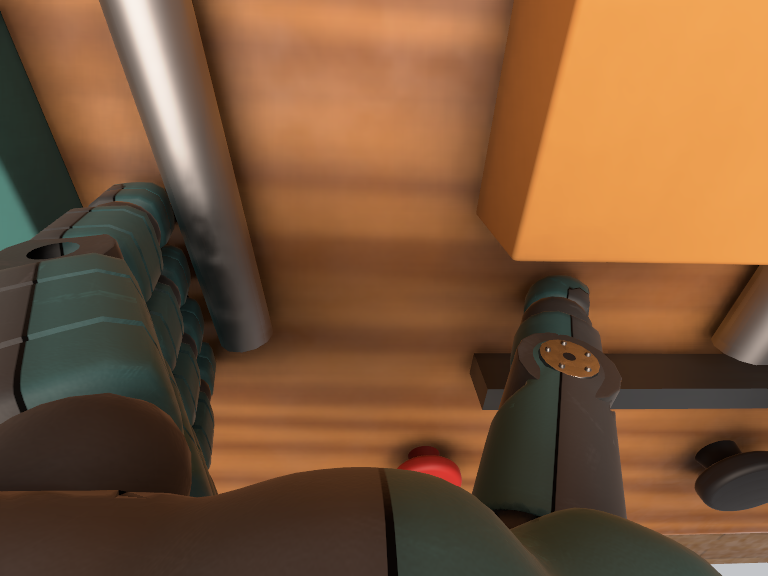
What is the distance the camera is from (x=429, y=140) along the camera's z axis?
0.14 meters

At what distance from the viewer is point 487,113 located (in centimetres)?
14.1

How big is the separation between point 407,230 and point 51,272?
0.414 ft

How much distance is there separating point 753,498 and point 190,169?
408 millimetres

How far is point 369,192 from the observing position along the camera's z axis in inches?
6.12

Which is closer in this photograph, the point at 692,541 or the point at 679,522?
the point at 679,522

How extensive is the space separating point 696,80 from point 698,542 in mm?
3165

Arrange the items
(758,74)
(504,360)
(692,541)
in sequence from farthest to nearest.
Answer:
(692,541) > (504,360) > (758,74)

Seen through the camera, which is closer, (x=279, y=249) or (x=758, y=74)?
(x=758, y=74)

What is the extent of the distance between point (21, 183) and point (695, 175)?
0.751 feet

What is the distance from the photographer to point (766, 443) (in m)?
0.27

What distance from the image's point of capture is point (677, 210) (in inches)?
4.42

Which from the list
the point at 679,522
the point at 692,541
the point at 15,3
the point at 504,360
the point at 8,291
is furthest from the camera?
the point at 692,541

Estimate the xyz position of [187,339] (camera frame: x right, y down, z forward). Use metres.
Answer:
(-0.087, 0.023, 0.152)

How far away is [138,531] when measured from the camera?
32 mm

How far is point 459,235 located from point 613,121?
79 millimetres

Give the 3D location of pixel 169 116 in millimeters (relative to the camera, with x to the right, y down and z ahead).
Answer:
(-71, -57, 115)

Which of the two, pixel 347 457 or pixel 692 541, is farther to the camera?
pixel 692 541

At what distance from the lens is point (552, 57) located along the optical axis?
9.5 centimetres

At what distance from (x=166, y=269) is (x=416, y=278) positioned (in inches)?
4.44

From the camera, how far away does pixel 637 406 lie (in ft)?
0.63

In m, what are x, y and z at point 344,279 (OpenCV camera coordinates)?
(-0.020, -0.004, 0.178)

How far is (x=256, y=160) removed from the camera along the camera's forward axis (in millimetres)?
147
